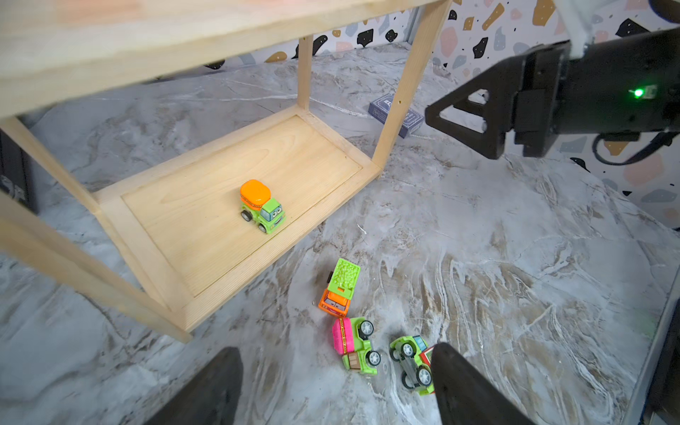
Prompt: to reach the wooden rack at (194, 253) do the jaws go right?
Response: no

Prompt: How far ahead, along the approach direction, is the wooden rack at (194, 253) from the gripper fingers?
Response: 13.8 centimeters

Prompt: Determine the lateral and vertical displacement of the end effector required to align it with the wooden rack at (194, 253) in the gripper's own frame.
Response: left: 14.1 centimeters, down: 4.7 centimeters

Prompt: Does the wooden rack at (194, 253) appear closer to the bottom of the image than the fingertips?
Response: no

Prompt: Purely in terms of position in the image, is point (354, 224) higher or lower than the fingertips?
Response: higher

